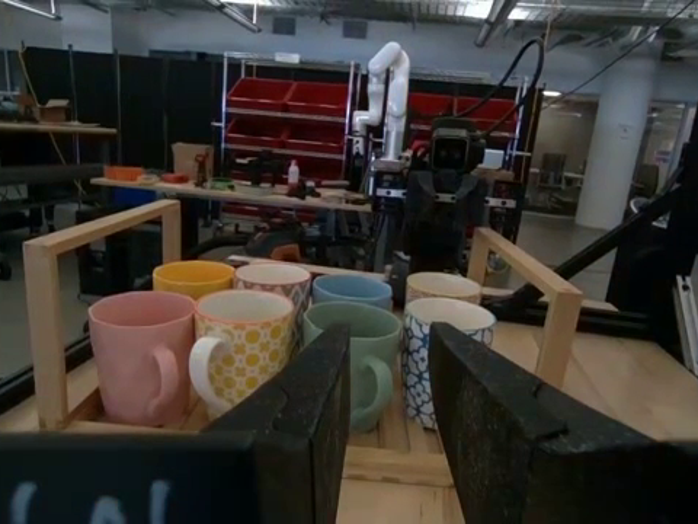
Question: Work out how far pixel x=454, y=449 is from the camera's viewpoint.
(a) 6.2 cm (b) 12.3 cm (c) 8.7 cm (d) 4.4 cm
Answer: (c) 8.7 cm

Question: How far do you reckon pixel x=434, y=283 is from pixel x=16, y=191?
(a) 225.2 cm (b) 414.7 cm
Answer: (b) 414.7 cm

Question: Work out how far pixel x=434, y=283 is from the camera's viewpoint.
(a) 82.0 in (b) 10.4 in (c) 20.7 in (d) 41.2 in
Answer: (c) 20.7 in

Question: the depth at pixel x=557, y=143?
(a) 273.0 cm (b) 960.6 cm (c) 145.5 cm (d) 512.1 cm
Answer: (d) 512.1 cm

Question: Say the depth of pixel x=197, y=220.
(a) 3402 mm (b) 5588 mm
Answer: (a) 3402 mm

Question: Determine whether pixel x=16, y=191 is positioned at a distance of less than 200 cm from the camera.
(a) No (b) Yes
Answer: (a) No

